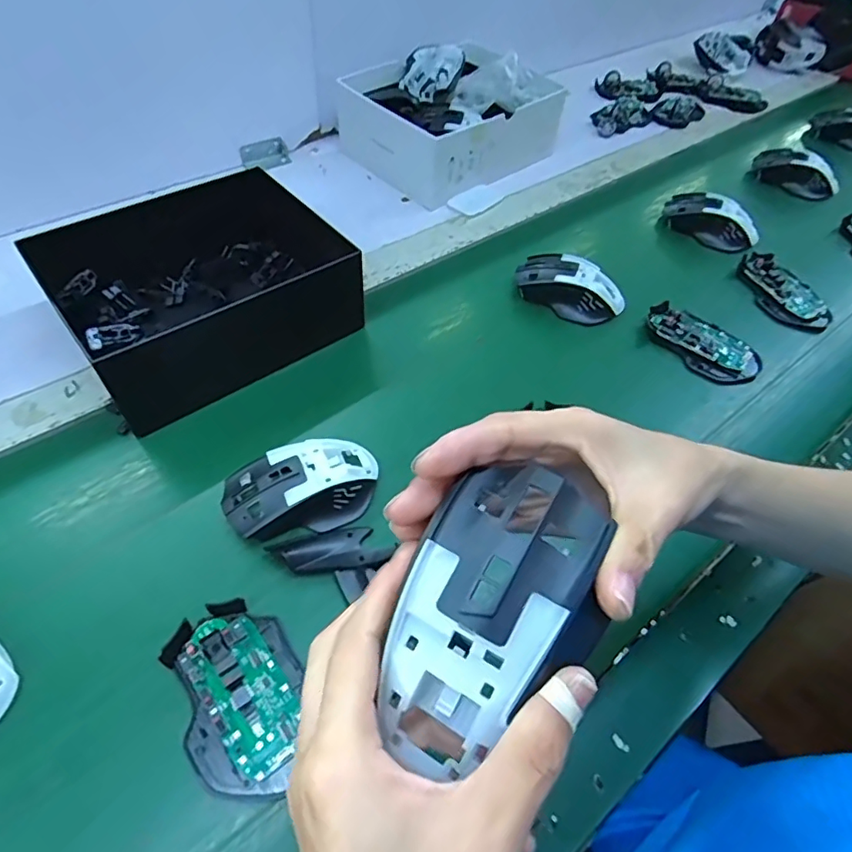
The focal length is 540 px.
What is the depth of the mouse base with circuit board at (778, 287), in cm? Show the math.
Endpoints: (741, 258), (824, 330)
Actual span: about 11.8 cm
Span in the image = sqrt((824 - 741)^2 + (330 - 258)^2) = 110 px
Distance = focal length * actual span / span in the image = 540 * 11.8 / 110 = 57.9 cm
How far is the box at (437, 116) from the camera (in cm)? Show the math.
Endpoints: (338, 127), (559, 127)
Actual span: about 29.0 cm
Span in the image = 559 - 338 = 221 px
Distance = focal length * actual span / span in the image = 540 * 29.0 / 221 = 70.9 cm
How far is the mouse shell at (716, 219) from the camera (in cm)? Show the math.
Endpoints: (670, 199), (757, 242)
Actual span: about 11.6 cm
Span in the image = sqrt((757 - 670)^2 + (242 - 199)^2) = 97 px
Distance = focal length * actual span / span in the image = 540 * 11.6 / 97 = 64.6 cm
